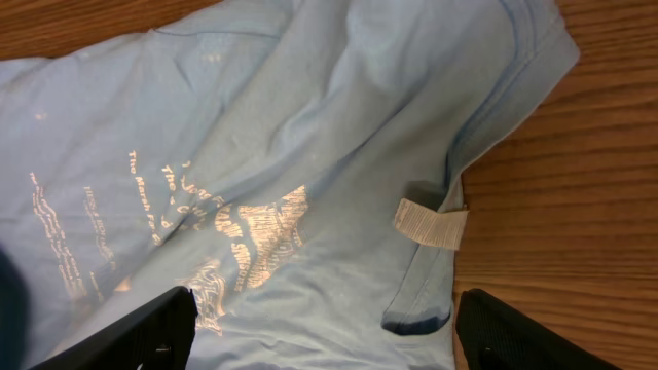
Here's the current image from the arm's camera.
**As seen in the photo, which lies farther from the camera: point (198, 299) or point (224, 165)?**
point (198, 299)

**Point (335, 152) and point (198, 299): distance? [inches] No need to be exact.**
approx. 8 inches

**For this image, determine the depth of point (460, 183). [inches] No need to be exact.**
approx. 8 inches

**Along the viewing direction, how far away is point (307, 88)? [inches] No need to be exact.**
approx. 8 inches

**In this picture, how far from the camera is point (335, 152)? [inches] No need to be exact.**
approx. 9 inches

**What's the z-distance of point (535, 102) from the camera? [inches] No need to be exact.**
approx. 7 inches

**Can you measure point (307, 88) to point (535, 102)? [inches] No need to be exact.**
approx. 5 inches

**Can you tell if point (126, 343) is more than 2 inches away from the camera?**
yes

